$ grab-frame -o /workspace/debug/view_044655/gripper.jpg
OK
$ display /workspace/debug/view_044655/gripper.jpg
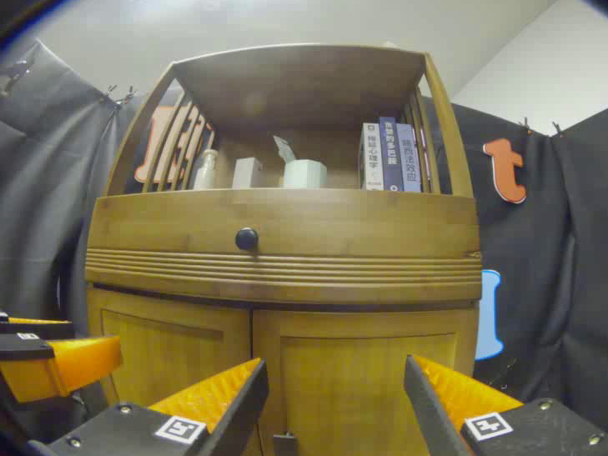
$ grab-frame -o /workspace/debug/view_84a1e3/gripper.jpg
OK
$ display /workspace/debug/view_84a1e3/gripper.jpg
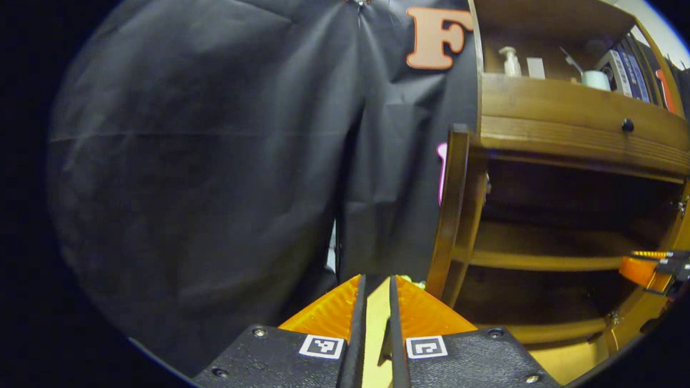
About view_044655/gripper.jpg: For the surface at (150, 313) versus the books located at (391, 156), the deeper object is the books located at (391, 156).
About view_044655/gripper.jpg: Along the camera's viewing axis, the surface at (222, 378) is 11cm out.
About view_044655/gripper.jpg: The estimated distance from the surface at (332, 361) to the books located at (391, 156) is 55cm.
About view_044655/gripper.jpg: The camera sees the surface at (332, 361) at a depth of 26cm.
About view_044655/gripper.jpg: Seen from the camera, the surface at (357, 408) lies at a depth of 24cm.
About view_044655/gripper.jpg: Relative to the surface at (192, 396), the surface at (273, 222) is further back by 22cm.
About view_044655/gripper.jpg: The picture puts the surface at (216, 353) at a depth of 27cm.
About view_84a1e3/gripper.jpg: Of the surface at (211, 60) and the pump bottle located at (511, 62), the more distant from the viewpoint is the pump bottle located at (511, 62).
